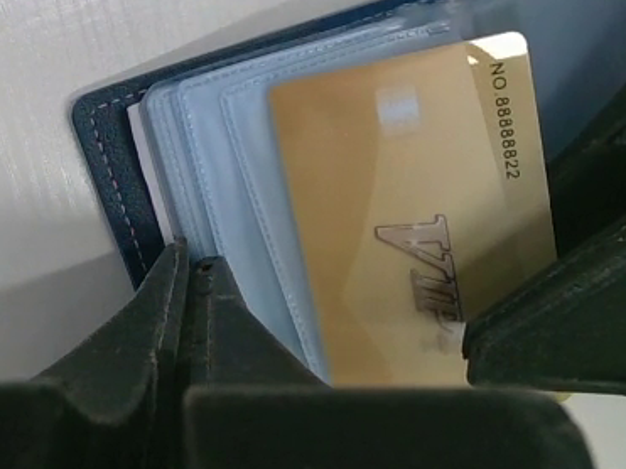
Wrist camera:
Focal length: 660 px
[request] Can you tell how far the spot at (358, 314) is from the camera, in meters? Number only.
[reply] 0.154
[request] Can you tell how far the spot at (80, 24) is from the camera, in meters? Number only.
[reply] 0.128
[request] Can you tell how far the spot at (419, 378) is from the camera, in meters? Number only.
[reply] 0.158
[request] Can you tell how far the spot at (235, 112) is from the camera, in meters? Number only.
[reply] 0.139
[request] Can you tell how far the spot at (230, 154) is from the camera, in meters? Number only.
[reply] 0.141
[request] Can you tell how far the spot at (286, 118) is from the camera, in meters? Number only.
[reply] 0.140
